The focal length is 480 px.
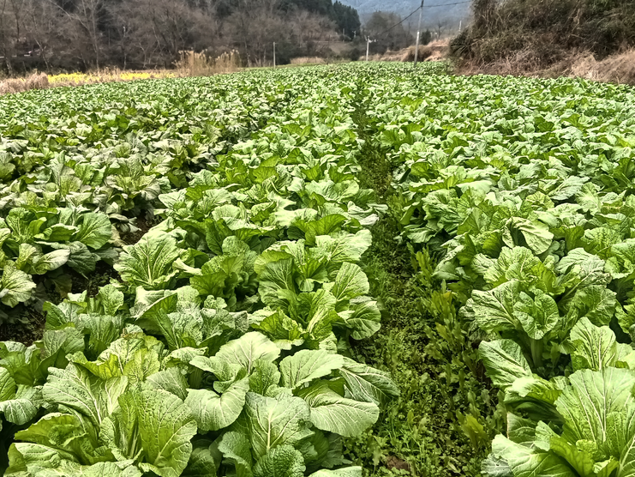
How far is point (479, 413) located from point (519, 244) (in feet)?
4.13

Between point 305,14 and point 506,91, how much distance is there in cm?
7187

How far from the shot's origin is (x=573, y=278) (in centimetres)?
264

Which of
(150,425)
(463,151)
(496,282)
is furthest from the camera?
(463,151)

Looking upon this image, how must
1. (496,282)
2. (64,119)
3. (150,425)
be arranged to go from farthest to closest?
(64,119), (496,282), (150,425)

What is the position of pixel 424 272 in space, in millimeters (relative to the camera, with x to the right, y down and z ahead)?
(834, 269, 3920)

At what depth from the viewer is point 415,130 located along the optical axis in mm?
7204

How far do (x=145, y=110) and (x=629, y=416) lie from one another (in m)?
10.4

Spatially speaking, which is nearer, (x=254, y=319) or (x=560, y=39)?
(x=254, y=319)

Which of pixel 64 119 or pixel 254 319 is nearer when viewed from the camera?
pixel 254 319

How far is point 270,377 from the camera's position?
6.07ft

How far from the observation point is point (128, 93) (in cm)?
1658

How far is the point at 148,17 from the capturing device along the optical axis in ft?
165

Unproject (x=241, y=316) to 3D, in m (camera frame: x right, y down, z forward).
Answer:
(-0.40, 0.41, 2.47)

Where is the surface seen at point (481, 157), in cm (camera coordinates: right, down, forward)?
(173, -87, 535)

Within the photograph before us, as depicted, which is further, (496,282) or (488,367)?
(496,282)

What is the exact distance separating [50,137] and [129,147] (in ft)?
5.31

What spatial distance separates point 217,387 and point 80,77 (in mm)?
33247

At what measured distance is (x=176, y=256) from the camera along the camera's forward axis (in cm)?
286

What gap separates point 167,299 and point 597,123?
276 inches

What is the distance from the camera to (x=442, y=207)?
3946mm

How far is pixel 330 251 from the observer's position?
119 inches

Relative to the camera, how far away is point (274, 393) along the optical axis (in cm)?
178
